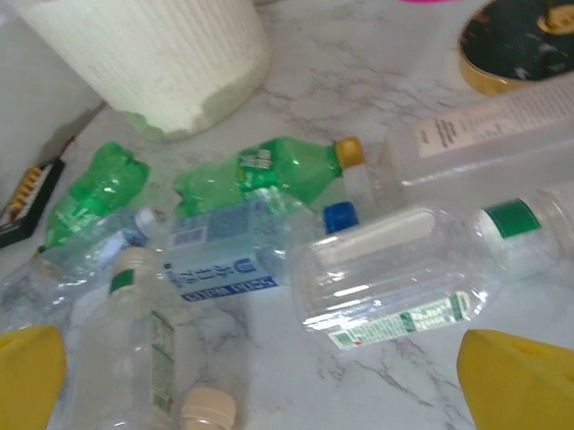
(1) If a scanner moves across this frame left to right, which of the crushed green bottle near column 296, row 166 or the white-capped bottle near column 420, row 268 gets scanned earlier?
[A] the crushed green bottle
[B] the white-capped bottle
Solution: A
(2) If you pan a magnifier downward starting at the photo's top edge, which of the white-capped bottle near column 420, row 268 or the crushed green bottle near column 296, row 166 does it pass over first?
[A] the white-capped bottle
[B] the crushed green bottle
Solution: B
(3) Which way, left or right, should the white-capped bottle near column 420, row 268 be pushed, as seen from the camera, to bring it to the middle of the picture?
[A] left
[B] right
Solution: A
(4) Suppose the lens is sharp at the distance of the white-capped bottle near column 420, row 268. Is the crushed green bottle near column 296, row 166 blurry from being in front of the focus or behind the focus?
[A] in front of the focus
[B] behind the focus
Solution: B
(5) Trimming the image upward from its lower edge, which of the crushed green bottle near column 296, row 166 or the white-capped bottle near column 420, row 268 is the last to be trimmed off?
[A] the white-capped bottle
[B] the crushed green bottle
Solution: B
